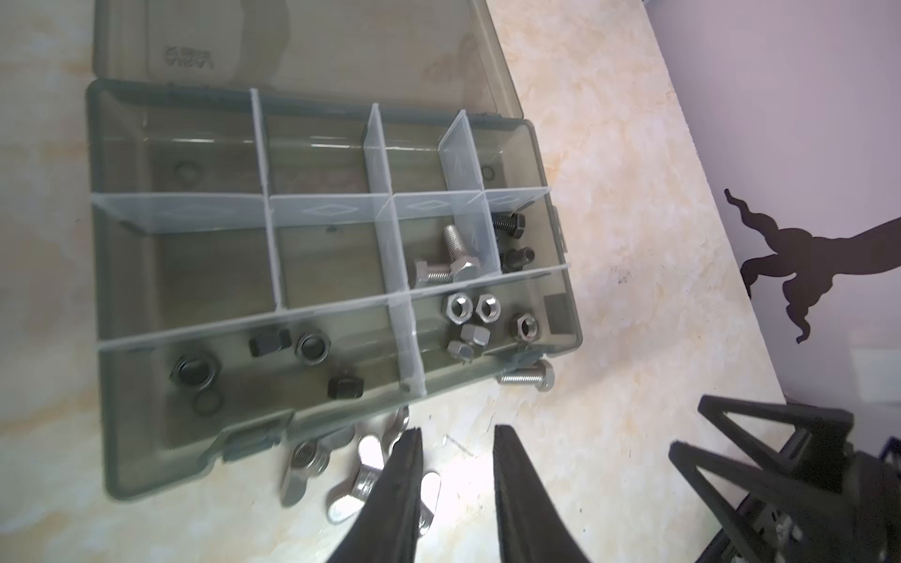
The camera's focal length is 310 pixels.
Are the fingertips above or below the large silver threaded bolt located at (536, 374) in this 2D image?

Below

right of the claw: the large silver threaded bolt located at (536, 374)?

Yes

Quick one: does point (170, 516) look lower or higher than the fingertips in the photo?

Lower

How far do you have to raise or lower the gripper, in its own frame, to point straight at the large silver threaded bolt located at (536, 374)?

11.3 centimetres down

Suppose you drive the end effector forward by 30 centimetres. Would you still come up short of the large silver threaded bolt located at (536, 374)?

No

